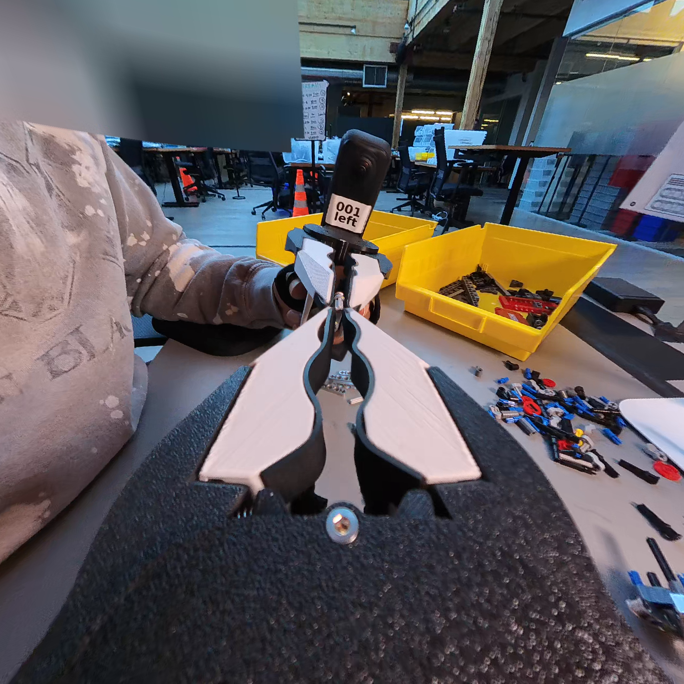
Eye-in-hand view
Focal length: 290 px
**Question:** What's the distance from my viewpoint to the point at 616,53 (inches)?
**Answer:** Looks like 151.7 in.

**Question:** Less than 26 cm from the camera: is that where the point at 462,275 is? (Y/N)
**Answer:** N

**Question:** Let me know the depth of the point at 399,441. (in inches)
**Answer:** Depth: 2.8 in.

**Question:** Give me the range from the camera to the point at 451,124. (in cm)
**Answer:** Its depth is about 456.9 cm.

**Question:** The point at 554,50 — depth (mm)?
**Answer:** Around 4629 mm.

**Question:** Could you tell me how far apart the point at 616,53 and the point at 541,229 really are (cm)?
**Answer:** roughly 240.0 cm

